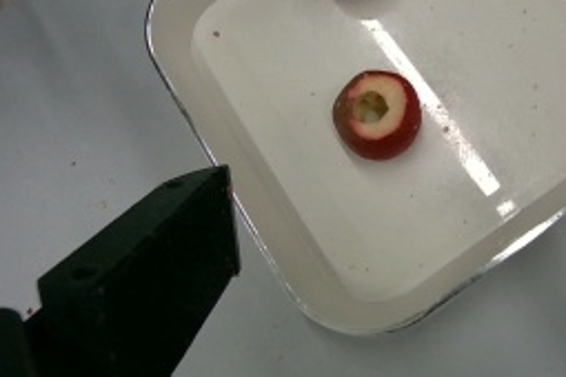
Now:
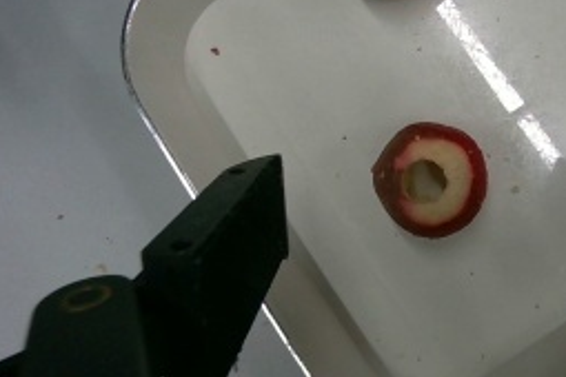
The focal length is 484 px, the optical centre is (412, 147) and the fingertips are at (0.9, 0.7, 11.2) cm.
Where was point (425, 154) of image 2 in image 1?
[371, 86]
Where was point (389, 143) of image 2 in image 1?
[345, 85]
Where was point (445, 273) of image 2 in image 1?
[388, 194]
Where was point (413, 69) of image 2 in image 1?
[368, 43]
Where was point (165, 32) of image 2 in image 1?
[179, 17]
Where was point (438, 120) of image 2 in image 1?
[383, 70]
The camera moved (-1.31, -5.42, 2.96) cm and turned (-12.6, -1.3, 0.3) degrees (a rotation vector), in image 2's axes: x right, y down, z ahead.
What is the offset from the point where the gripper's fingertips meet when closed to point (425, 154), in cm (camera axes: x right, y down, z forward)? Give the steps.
Match in image 1: (371, 86)
Lens distortion: small
Corrected for the turn = (371, 86) rotated by (12.6, 1.3, -0.3) degrees = (380, -27)
Parallax in y = -27 − 154 = -181 px
Pixels from centre = -27 − 147 = -174 px
Depth = (focal length × move down − pixels from centre × move ahead) / parallax = (484 × (-5.42) − (-174) × 2.96) / (-181) = (-2623.28 − (-515.04)) / (-181) = -2108.24 / (-181) = 11.6 cm
Right of the camera = (x − centre x) × depth / focal length = (425 − 412) × 11.6 / 484 = 0.3 cm
Down from the camera = (y − centre y) × depth / focal length = (154 − 147) × 11.6 / 484 = 0.2 cm
Offset = (right, down, depth) − fingertips = (0.3, 0.2, 11.6) − (0.9, 0.7, 11.2) = (-0.6, -0.5, 0.4) cm
Between the fingers? maybe
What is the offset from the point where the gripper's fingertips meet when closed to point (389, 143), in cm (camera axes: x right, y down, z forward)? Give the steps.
Match in image 1: (345, 85)
Lens distortion: small
Corrected for the turn = (345, 85) rotated by (12.6, 1.3, -0.3) degrees = (352, -27)
Parallax in y = -27 − 143 = -170 px
Pixels from centre = -27 − 147 = -174 px
Depth = (focal length × move down − pixels from centre × move ahead) / parallax = (484 × (-5.42) − (-174) × 2.96) / (-170) = (-2623.28 − (-515.04)) / (-170) = -2108.24 / (-170) = 12.4 cm
Right of the camera = (x − centre x) × depth / focal length = (389 − 412) × 12.4 / 484 = -0.6 cm
Down from the camera = (y − centre y) × depth / focal length = (143 − 147) × 12.4 / 484 = -0.1 cm
Offset = (right, down, depth) − fingertips = (-0.6, -0.1, 12.4) − (0.9, 0.7, 11.2) = (-1.5, -0.8, 1.2) cm
Between the fingers? maybe
